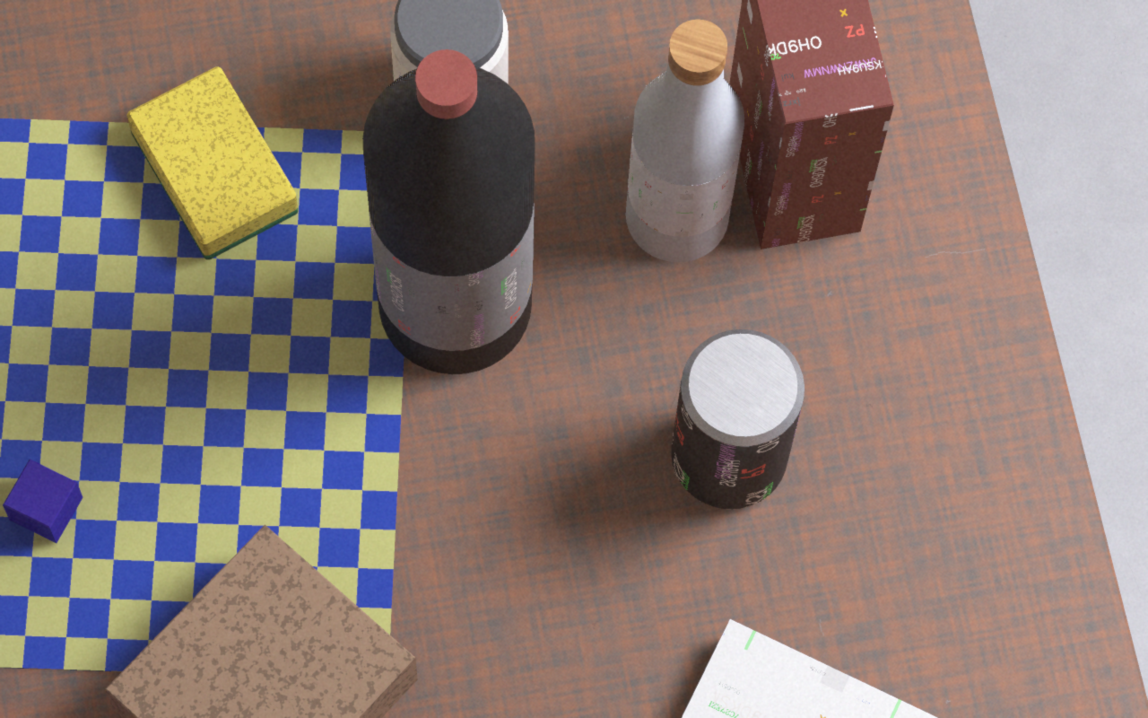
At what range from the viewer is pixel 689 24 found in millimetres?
1767

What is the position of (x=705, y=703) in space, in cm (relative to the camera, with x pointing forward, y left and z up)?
(185.8, -7.2, -18.7)

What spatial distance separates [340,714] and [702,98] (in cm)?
38.1

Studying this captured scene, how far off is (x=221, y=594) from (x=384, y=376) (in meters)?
0.173

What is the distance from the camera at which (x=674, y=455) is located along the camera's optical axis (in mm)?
1907

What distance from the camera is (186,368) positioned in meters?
1.941

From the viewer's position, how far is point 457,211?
67.71 inches

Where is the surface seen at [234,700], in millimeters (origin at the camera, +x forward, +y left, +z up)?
(1826, 182, -183)

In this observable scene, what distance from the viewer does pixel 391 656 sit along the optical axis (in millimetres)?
1835

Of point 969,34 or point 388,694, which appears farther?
point 969,34

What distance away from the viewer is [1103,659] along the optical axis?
1895 millimetres

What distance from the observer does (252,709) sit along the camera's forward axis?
1.824 meters

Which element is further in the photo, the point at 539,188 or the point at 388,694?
the point at 539,188

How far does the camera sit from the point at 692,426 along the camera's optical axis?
182.0cm

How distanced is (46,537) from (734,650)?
388 millimetres

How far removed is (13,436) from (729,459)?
0.410 m
